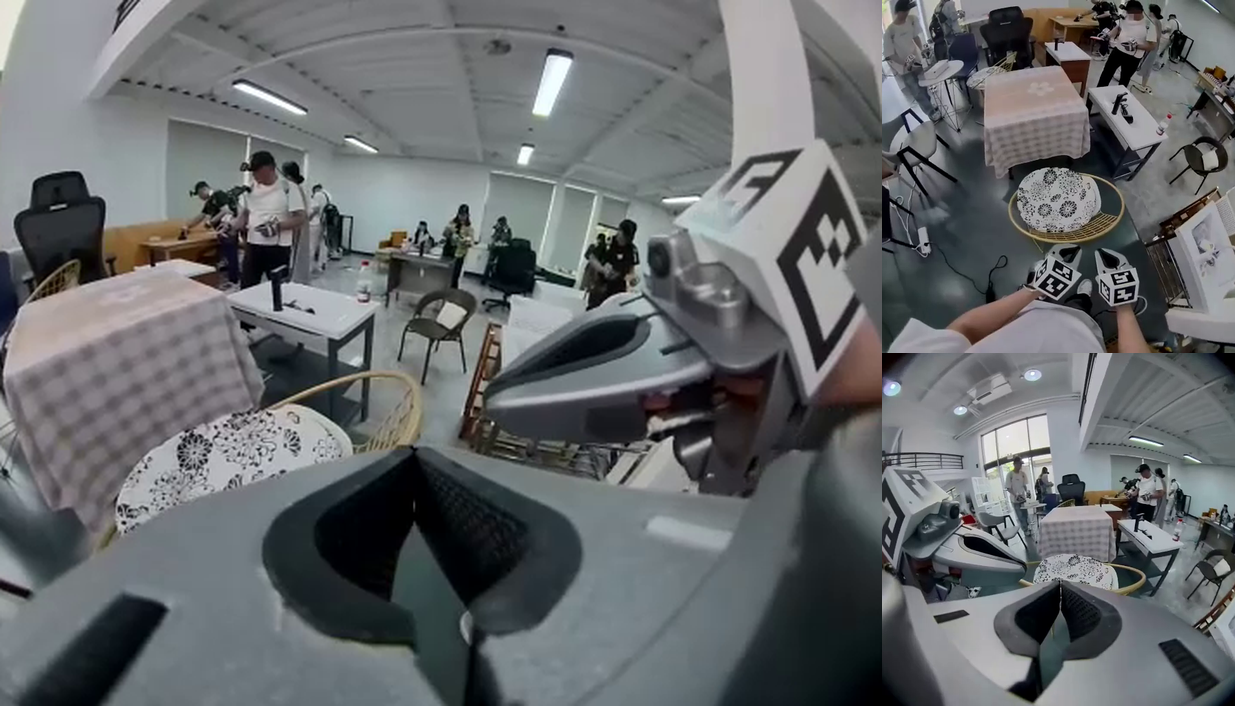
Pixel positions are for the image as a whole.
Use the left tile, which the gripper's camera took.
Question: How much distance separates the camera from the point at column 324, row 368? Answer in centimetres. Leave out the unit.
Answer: 130

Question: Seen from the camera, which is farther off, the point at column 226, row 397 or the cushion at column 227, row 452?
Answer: point at column 226, row 397

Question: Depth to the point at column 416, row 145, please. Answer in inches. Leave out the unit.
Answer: 177

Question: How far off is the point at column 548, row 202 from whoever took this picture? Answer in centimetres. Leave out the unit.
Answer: 480

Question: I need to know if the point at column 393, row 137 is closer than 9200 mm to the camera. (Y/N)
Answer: Y

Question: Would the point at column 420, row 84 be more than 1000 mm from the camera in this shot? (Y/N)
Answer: Y

